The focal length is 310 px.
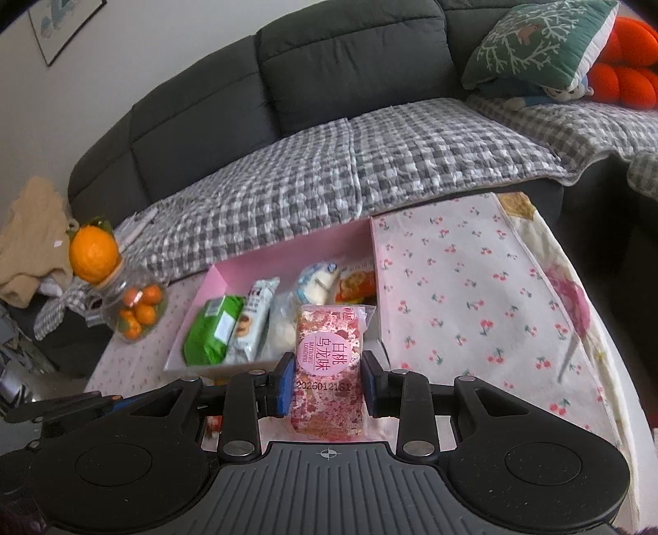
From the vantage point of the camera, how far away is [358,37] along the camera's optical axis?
2.189 feet

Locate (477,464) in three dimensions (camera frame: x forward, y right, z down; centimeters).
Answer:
(4.7, 2.9, 3.5)

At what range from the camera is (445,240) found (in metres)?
0.36

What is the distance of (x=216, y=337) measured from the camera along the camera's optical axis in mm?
332

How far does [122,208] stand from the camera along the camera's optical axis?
3.332ft

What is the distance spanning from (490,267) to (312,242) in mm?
229

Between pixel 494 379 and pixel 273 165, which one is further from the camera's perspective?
pixel 273 165

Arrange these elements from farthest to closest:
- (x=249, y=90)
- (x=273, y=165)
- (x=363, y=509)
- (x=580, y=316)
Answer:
(x=249, y=90), (x=273, y=165), (x=580, y=316), (x=363, y=509)

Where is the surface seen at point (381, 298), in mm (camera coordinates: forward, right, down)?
(277, 47, 13)

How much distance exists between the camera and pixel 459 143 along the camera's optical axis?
16.59 inches

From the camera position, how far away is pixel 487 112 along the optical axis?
60.1 cm

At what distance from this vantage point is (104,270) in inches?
16.28

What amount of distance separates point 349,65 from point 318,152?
363mm

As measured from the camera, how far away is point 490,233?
342 mm

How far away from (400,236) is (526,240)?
0.17 metres

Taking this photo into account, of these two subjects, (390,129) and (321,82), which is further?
(321,82)

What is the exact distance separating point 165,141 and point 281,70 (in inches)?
19.05

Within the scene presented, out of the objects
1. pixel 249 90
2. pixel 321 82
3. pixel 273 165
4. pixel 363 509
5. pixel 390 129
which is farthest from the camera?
pixel 249 90

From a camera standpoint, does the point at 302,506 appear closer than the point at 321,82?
Yes

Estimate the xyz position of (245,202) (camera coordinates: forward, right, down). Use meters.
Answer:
(0.515, -0.149, -0.144)

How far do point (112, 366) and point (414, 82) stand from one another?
3.234 ft

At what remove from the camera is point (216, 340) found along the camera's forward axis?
0.33 meters

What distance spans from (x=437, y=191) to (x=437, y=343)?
234 millimetres
